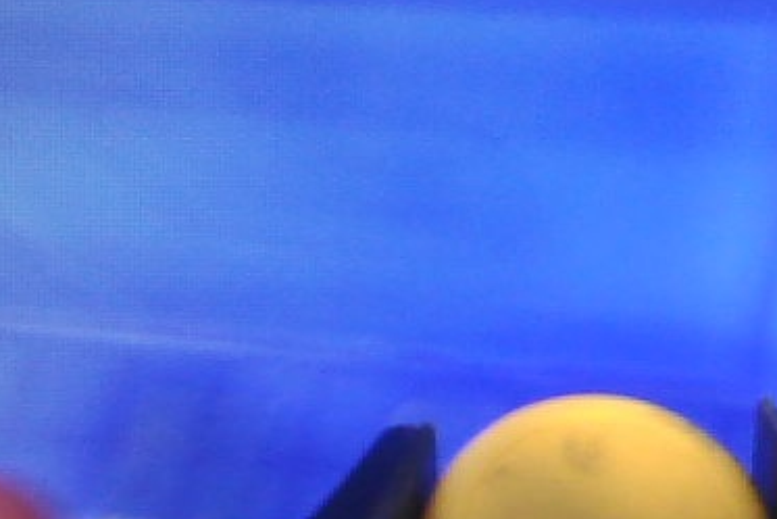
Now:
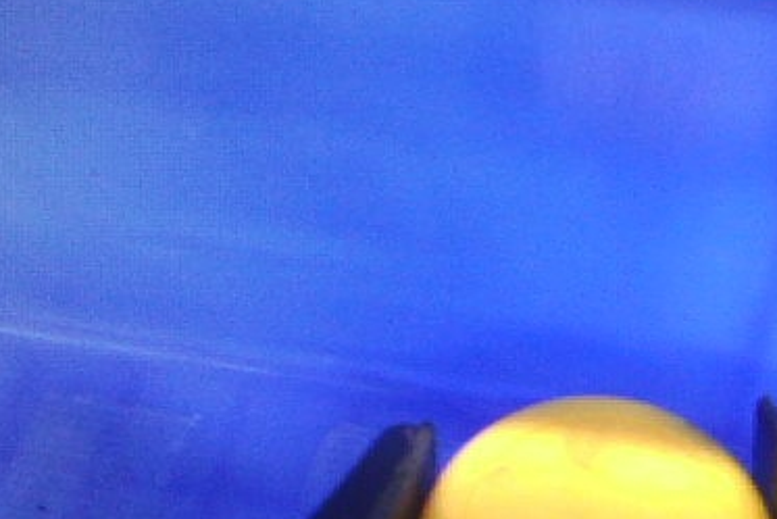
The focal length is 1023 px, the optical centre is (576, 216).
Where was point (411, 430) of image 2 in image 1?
on the gripper
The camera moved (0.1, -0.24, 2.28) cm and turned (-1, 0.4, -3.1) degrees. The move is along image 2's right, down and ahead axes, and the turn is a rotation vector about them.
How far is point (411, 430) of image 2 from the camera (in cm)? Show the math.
Match in image 1: it moves with the camera, so can't triangulate
Estimated depth ≈ 11.1 cm
